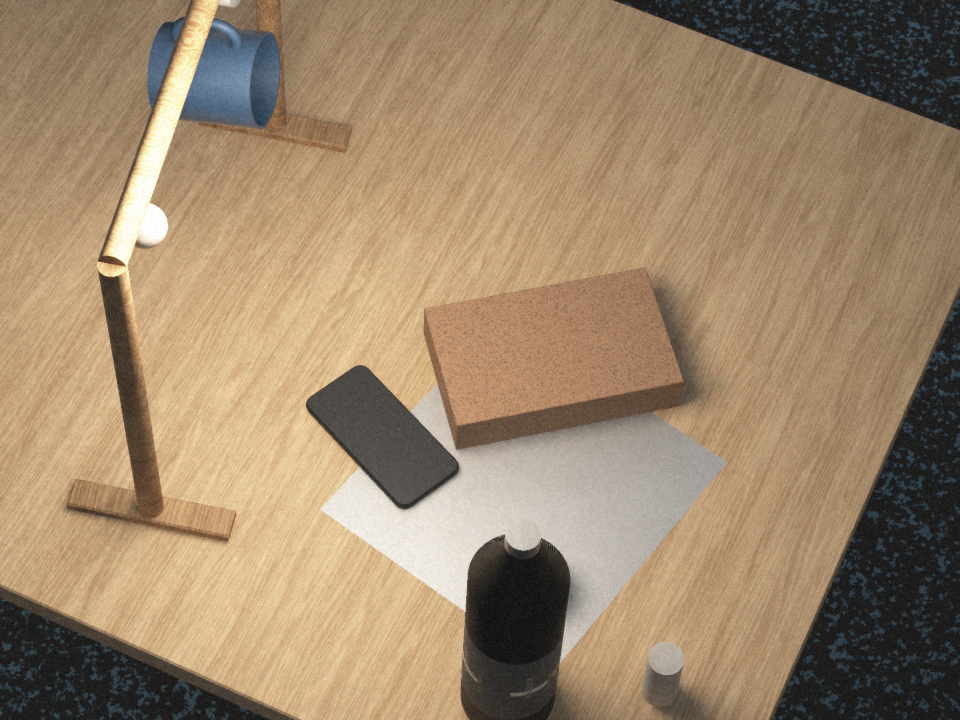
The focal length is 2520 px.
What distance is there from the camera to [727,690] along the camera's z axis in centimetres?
235.4

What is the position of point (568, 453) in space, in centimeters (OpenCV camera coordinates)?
(8.7, 9.2, 248.5)

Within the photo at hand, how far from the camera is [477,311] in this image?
251.4 centimetres

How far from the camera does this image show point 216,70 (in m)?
2.286

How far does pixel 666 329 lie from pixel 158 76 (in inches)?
22.46

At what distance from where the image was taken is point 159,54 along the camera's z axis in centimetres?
229.9

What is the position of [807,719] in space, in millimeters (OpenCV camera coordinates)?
(400, 439, 3084)

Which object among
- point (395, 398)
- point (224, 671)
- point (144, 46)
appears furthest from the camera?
point (144, 46)

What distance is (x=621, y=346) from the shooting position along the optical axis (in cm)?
249.8

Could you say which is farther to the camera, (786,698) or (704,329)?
(786,698)

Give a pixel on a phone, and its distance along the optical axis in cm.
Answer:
(382, 436), 247.9 cm

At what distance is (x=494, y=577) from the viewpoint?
211.3 cm

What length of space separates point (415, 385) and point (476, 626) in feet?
1.358

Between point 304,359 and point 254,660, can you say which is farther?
point 304,359

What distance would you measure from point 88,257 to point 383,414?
0.359m

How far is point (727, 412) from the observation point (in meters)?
2.517

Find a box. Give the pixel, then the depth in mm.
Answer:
(552, 358), 2487 mm

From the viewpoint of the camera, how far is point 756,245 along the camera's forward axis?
2627 millimetres

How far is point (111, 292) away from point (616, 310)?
0.616 metres
